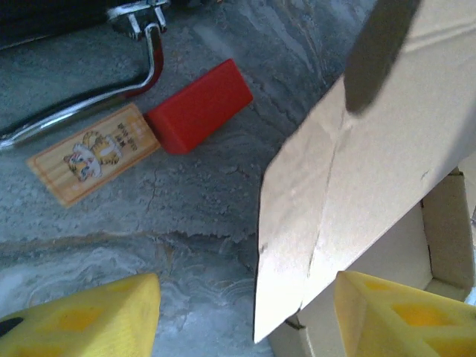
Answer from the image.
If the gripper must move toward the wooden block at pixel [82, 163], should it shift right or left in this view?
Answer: left
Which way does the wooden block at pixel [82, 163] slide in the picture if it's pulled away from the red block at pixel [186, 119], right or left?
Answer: left
